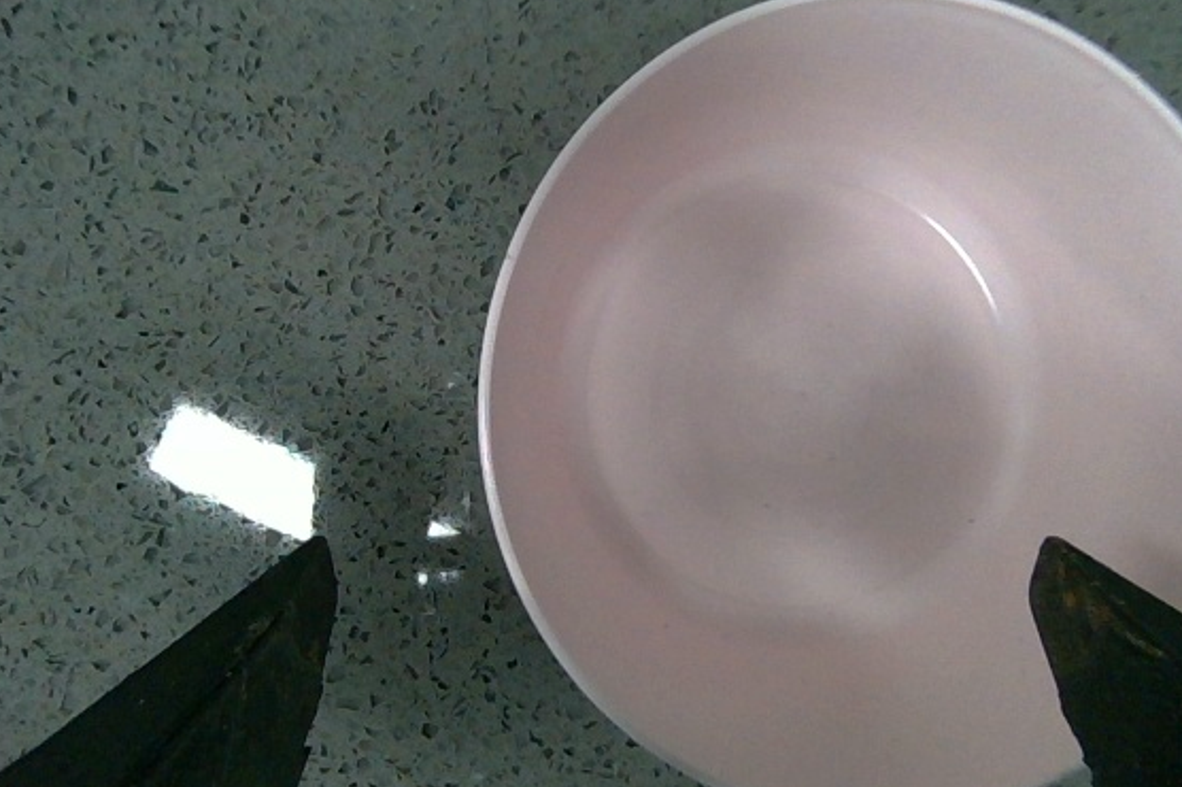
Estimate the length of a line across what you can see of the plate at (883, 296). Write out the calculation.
Physical span ≈ 11.5 cm
Edges: (586, 693), (1165, 105)
Span in pixels = √((1165 − 586)² + (693 − 105)²) = 825 px
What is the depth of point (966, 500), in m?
0.166
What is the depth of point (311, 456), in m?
0.153
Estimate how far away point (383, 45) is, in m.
0.156
